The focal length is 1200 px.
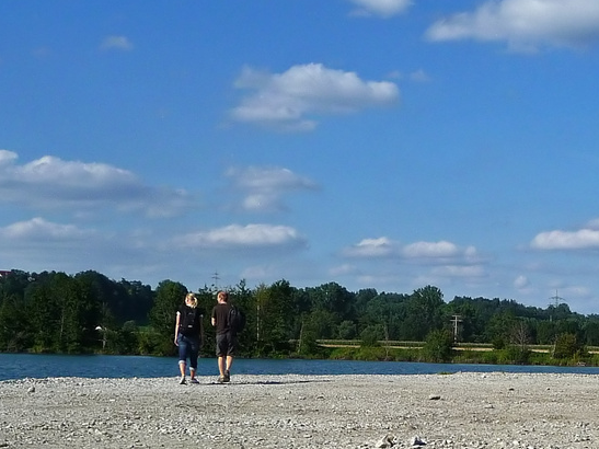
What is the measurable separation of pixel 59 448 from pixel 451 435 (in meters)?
3.79

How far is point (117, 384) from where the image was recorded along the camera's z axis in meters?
22.0

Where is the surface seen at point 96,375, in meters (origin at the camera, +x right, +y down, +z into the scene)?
(-5.84, 4.44, 37.12)

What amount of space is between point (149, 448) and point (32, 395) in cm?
755

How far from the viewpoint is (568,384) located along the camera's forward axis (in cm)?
2513

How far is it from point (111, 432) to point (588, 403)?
8.43 meters

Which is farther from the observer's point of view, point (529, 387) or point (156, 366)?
point (156, 366)

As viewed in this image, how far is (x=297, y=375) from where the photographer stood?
28.5 m

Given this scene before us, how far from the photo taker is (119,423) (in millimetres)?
13333

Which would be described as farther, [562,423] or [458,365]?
[458,365]

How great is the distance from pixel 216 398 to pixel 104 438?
611 cm

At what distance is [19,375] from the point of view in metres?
35.7

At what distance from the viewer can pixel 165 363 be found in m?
60.2

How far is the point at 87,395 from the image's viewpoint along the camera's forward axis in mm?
17927

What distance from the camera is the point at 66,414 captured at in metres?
14.5

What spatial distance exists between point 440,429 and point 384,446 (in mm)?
1995

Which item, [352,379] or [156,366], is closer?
[352,379]

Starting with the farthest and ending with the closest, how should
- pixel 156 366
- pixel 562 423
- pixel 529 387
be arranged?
pixel 156 366, pixel 529 387, pixel 562 423

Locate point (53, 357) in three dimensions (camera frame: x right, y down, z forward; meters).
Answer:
(-14.27, 7.89, 75.05)

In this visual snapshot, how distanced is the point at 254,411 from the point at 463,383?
10.9m

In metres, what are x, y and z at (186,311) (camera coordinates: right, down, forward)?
(-1.99, 1.58, 22.61)

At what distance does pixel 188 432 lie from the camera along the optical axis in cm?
1245

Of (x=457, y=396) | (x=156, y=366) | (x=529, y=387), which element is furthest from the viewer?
(x=156, y=366)
